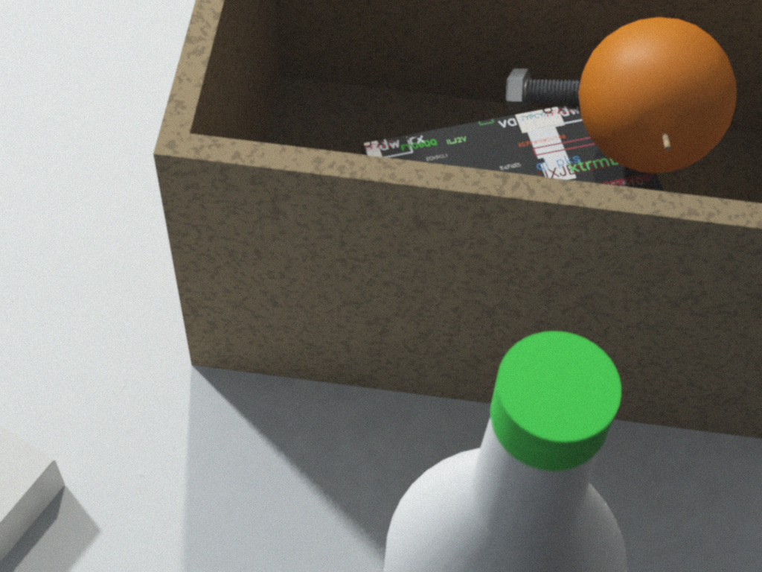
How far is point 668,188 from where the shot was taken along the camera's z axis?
73.0cm

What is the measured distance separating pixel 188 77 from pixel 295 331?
0.138 m

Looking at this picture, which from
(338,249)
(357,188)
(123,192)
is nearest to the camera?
(357,188)

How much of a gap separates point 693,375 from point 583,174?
0.351 ft

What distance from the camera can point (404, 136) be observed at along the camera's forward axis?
2.120 feet

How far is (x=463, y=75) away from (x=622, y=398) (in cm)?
21.0

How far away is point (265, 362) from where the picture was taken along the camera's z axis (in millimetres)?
654

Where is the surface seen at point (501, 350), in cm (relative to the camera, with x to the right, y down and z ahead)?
(5.5, 2.9, 61.6)

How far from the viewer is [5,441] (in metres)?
0.611

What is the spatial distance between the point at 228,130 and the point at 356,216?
0.108 meters

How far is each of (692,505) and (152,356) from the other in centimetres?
27.1

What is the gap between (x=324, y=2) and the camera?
0.709 metres

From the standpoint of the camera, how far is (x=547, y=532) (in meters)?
0.365

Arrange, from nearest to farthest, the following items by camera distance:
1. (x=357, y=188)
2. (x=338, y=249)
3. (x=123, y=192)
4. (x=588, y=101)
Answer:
(x=357, y=188)
(x=338, y=249)
(x=588, y=101)
(x=123, y=192)

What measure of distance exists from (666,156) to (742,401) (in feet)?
0.403

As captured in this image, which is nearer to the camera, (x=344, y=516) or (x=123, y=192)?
(x=344, y=516)

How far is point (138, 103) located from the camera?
75.3cm

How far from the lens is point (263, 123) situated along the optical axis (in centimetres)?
72.8

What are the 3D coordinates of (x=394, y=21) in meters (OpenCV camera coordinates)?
(0.007, -0.140, 0.714)

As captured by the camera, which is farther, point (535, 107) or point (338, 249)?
point (535, 107)

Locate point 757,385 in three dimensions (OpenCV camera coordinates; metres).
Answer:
(0.171, 0.045, 0.613)

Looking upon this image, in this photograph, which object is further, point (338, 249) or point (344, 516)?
point (344, 516)

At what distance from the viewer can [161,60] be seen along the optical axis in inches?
30.34
